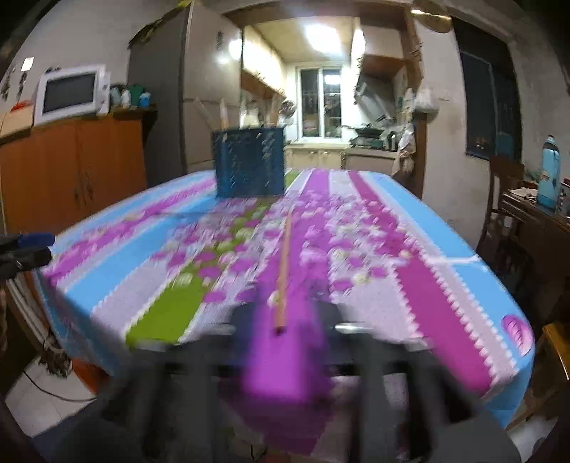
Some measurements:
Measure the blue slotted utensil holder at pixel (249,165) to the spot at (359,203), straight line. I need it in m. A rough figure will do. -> Looks like 0.2 metres.
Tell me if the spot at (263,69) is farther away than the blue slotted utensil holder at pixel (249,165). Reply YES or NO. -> YES.
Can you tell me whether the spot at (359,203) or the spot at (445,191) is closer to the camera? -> I'd say the spot at (359,203).
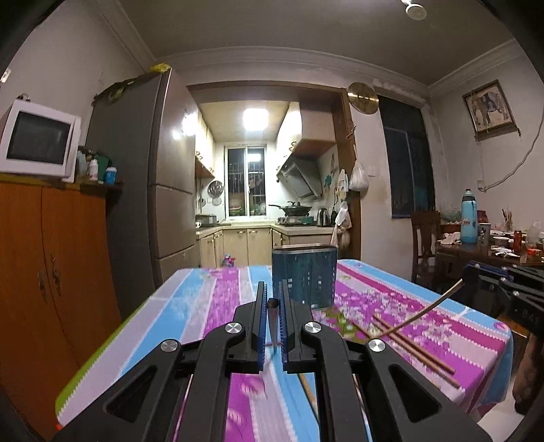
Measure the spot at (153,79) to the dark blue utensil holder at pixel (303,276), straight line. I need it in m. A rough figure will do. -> Looks like 1.3 metres.
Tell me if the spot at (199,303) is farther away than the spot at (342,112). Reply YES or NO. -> NO.
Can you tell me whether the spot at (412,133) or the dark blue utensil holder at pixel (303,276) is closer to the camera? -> I'd say the dark blue utensil holder at pixel (303,276).
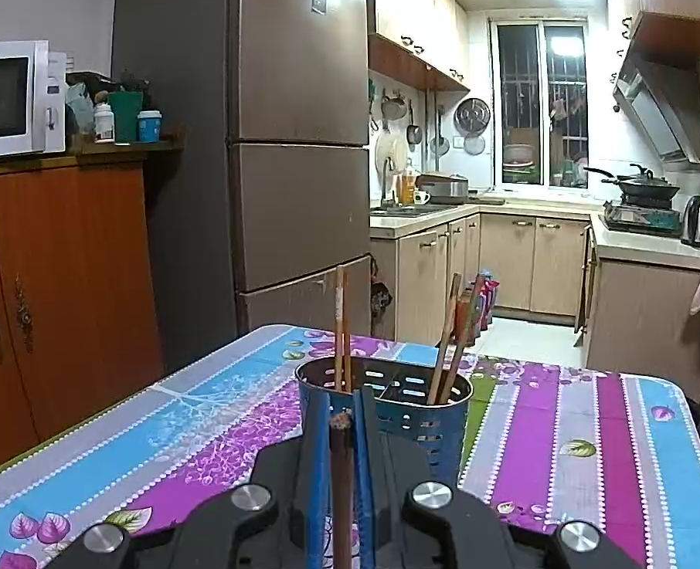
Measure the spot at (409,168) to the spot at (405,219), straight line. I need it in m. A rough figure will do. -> Looks like 1.2 metres.
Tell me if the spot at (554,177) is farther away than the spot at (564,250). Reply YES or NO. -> YES.
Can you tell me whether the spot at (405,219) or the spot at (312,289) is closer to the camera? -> I'd say the spot at (312,289).
